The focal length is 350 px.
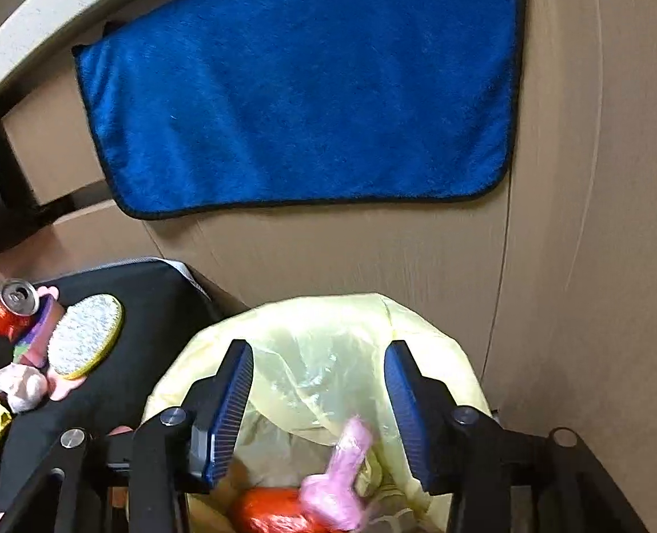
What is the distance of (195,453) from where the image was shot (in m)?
0.07

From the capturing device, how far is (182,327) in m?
0.33

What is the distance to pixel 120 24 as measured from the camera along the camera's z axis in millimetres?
219

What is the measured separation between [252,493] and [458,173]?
1.024ft

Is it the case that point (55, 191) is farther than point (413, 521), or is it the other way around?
point (55, 191)

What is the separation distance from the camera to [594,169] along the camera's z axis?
200 mm

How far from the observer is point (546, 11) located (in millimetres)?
173

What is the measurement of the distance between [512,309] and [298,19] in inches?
14.57

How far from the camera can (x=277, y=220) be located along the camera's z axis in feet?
1.06

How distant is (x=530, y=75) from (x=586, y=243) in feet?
0.47

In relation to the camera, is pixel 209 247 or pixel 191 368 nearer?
pixel 191 368

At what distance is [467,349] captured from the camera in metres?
0.43

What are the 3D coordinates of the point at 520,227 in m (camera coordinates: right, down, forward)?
(0.187, -0.037, 0.305)

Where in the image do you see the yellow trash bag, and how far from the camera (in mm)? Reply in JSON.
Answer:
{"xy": [411, 327], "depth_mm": 224}

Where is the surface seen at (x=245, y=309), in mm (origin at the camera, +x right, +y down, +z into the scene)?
(-96, 51, 401)

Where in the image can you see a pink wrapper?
[340, 479]

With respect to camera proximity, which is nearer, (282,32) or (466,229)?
(282,32)

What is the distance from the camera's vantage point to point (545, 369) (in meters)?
0.34

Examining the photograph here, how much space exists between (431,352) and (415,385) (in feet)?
0.41
